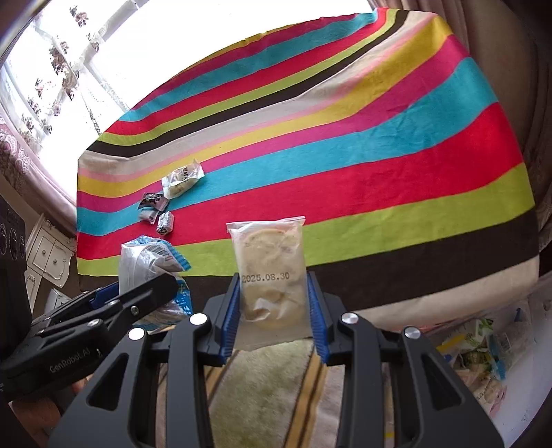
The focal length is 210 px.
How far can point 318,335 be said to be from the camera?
7.9 centimetres

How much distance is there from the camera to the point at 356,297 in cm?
14.8

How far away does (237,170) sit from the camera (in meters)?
0.301

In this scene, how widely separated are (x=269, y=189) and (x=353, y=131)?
141 millimetres

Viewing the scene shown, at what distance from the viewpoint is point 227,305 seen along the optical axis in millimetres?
88

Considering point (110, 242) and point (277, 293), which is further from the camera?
point (110, 242)

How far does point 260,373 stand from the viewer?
12.1cm

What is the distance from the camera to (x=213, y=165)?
340 mm

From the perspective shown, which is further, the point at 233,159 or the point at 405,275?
the point at 233,159

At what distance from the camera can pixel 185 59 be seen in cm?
47.5

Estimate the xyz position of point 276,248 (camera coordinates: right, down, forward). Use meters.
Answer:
(0.001, 0.012, 0.118)

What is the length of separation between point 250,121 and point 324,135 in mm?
179

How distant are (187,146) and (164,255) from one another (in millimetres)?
372

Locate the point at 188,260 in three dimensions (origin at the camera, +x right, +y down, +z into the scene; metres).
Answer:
(-0.104, 0.040, 0.237)

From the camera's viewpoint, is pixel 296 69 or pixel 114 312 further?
pixel 296 69

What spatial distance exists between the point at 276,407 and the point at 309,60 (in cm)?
57.3

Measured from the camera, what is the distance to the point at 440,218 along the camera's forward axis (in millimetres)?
150

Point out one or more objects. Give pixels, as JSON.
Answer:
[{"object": "clear cookie pack", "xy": [269, 272]}]
